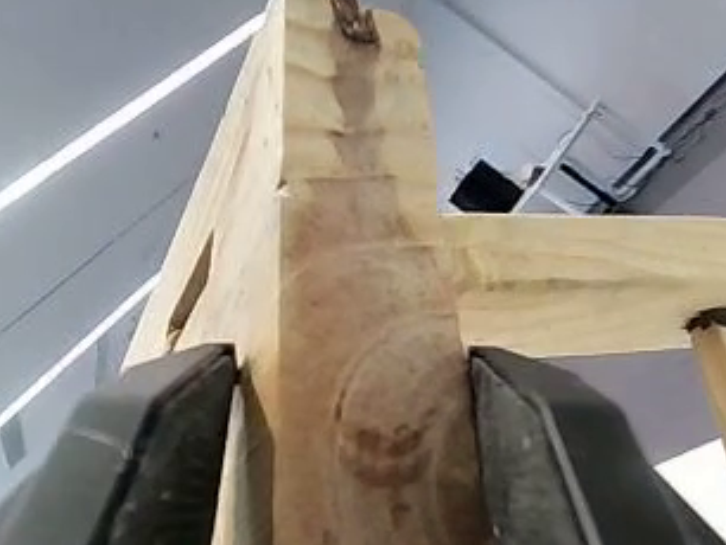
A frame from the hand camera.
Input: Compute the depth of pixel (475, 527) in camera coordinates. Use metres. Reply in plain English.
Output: Roughly 0.089 m.
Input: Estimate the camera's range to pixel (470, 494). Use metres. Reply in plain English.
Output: Close to 0.091 m.
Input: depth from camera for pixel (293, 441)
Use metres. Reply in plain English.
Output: About 0.088 m from the camera.
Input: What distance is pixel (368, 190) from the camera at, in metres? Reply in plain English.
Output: Approximately 0.114 m.
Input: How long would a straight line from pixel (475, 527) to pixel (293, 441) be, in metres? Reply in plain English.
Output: Estimated: 0.026 m.
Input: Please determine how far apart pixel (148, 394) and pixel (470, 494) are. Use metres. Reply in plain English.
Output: It comes to 0.043 m.
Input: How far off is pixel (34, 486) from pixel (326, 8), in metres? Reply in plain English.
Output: Looks like 0.097 m.
